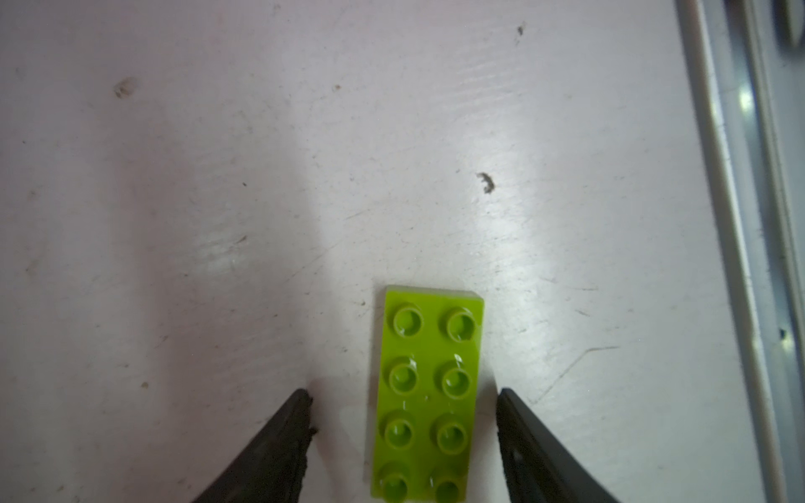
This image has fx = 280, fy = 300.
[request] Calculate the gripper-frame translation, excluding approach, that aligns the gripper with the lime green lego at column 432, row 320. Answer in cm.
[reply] Right: 0.9 cm, then up: 2.9 cm.
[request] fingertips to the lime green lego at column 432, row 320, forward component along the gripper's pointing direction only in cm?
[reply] 0.8 cm.
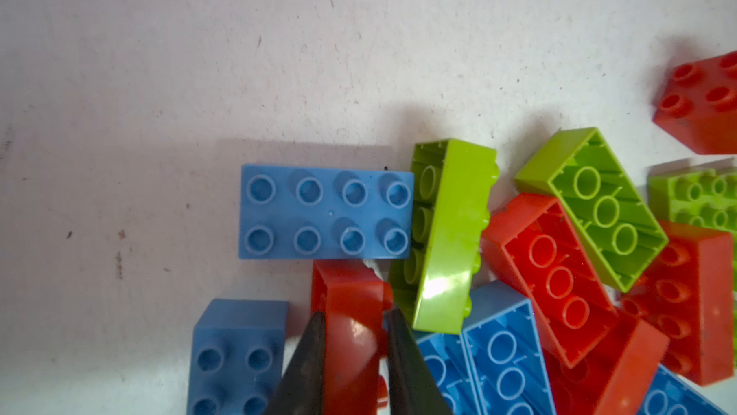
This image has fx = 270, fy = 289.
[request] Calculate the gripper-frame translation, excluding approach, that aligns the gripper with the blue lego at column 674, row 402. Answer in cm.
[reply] Right: 15.7 cm, then down: 6.6 cm.
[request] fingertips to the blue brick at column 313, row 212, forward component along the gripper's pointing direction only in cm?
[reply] 2.0 cm.
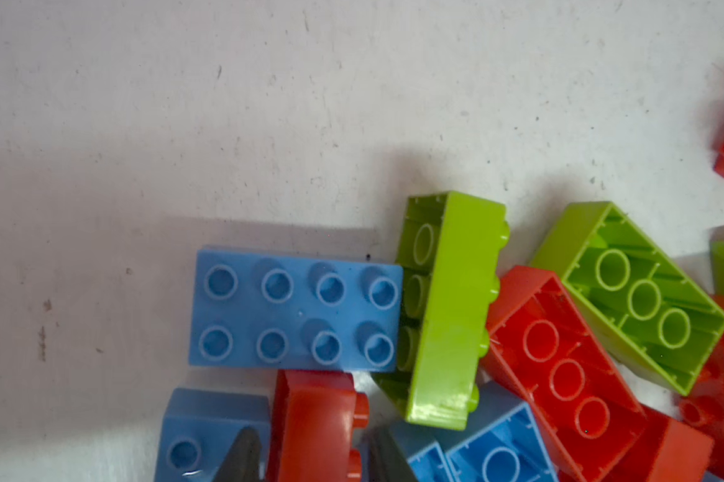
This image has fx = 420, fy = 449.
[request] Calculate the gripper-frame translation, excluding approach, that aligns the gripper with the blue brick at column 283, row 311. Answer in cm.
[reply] Left: 0.8 cm, then up: 0.8 cm.
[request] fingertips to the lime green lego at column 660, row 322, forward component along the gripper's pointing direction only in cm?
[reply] 5.2 cm.
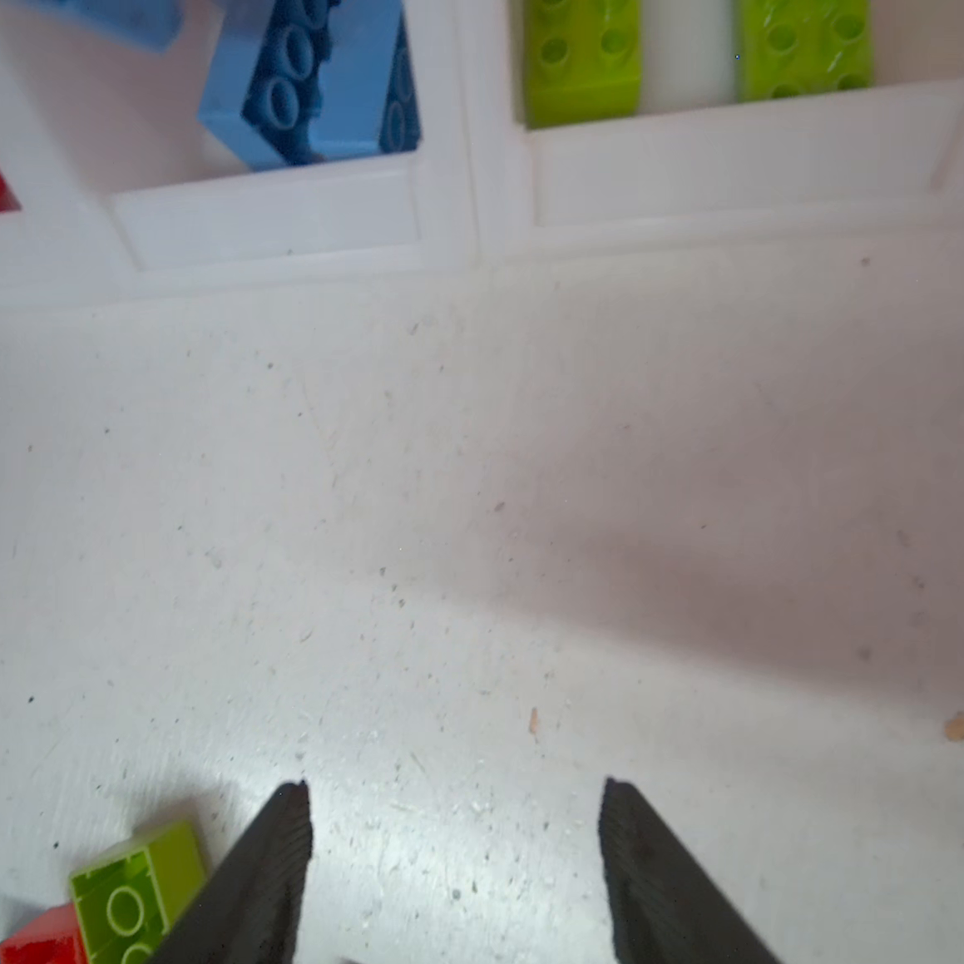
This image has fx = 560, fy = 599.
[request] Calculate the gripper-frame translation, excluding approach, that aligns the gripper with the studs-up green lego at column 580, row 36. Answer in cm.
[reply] Right: 4.0 cm, then up: 12.5 cm.
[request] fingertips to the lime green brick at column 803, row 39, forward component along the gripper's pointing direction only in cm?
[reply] 12.6 cm.
